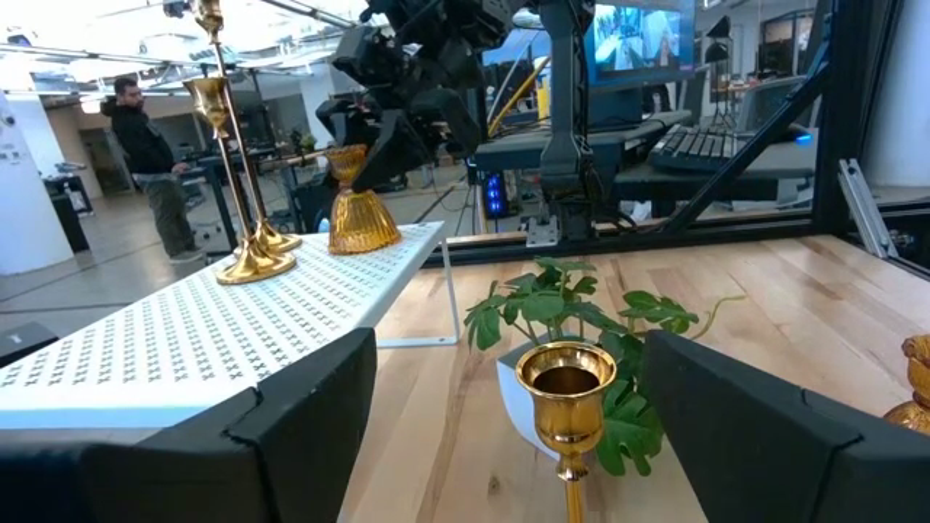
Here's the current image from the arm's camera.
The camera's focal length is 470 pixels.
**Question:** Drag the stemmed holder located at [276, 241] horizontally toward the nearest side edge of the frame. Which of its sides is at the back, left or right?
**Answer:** Right

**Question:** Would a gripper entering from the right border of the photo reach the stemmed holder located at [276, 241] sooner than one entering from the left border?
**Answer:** No

